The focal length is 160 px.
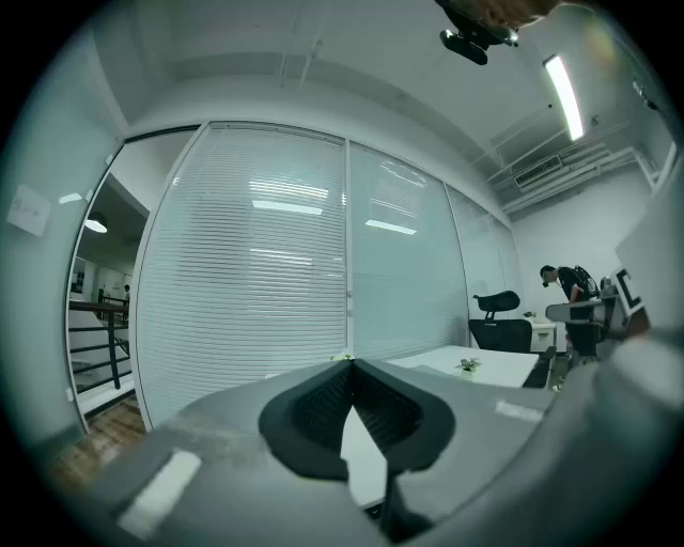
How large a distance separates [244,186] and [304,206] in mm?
366

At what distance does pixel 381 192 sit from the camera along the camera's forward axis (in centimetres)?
104.9

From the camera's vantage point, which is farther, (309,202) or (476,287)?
(476,287)

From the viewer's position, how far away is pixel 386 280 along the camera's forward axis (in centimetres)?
91.6

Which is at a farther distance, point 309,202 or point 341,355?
point 309,202

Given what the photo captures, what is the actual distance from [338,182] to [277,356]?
1.048m

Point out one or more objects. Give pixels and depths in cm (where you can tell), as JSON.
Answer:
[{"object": "office chair", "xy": [501, 335]}, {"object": "succulent", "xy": [468, 365], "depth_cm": 46.1}, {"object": "person", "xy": [563, 281]}]

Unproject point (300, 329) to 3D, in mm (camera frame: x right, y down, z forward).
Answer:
(-205, 245, 710)

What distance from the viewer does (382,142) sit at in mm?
1200

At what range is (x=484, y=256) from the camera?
1.458 meters

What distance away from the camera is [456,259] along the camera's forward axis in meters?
1.203

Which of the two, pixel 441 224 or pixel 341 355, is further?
pixel 441 224

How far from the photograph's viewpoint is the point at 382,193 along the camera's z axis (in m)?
1.049

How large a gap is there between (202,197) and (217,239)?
0.294 m

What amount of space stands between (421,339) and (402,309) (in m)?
0.249

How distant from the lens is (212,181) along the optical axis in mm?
681

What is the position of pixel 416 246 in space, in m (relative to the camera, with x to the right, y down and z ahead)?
(0.490, -0.210, 1.055)

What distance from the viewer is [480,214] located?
5.378 ft
